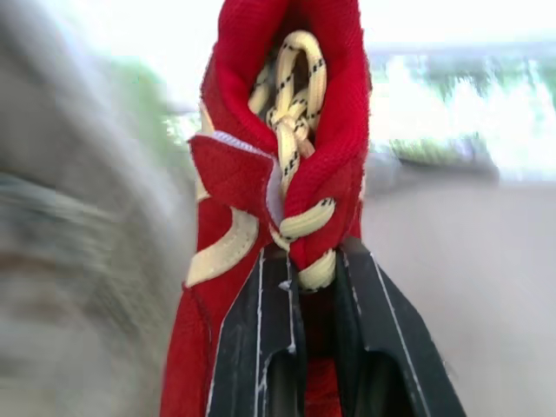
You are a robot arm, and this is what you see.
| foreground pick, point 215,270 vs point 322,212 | point 322,212 |
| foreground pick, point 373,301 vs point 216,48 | point 373,301 |
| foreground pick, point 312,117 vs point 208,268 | point 312,117 |
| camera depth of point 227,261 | 104 mm |
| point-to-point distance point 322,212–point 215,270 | 49 mm |
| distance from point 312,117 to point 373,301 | 47 mm |
